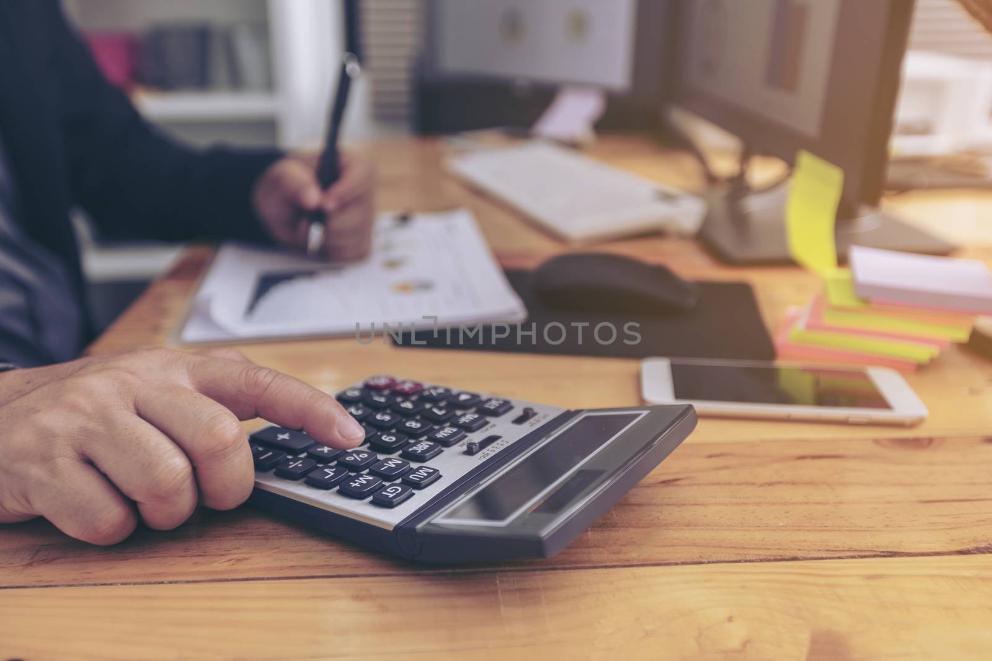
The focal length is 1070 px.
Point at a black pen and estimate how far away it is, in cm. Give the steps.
Location: (330, 152)
Edges: (310, 253), (350, 54)
Size in the image = sqrt((350 - 310)^2 + (253 - 54)^2) = 203 px
Actual size ≈ 13.4 cm
Distance from the camera = focal length * actual size / size in the image = 1070 * 13.4 / 203 = 70.6 cm
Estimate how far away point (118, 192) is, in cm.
83.7
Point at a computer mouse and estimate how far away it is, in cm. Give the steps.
Location: (611, 284)
Edges: (534, 279), (699, 292)
Size in the image = sqrt((699 - 534)^2 + (292 - 279)^2) = 166 px
Actual size ≈ 9.5 cm
Distance from the camera = focal length * actual size / size in the image = 1070 * 9.5 / 166 = 61.2 cm
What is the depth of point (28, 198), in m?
0.759
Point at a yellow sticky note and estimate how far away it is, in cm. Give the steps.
Location: (813, 212)
Edges: (813, 155), (813, 272)
Size in the image = 272 - 155 = 117 px
Actual size ≈ 7.0 cm
Distance from the camera = focal length * actual size / size in the image = 1070 * 7.0 / 117 = 64.0 cm
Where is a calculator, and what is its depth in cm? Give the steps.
Location: (464, 470)
Edges: (258, 482), (694, 426)
Size in the image = sqrt((694 - 258)^2 + (482 - 426)^2) = 440 px
Actual size ≈ 17.4 cm
Distance from the camera = focal length * actual size / size in the image = 1070 * 17.4 / 440 = 42.3 cm
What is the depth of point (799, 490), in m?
0.444
